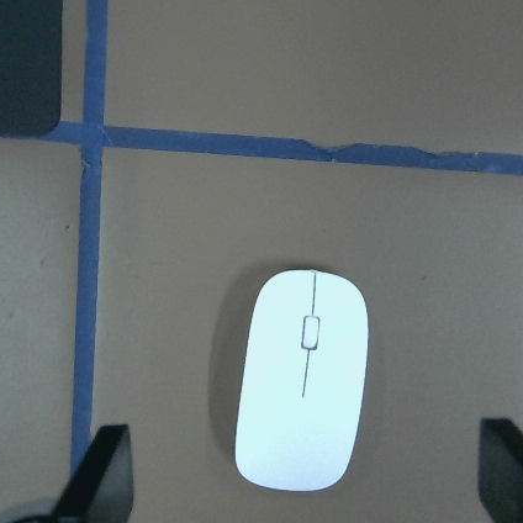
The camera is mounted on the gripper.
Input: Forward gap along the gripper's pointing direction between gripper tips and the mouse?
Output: 10.6 cm
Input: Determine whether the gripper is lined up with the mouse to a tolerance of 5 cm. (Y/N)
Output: Y
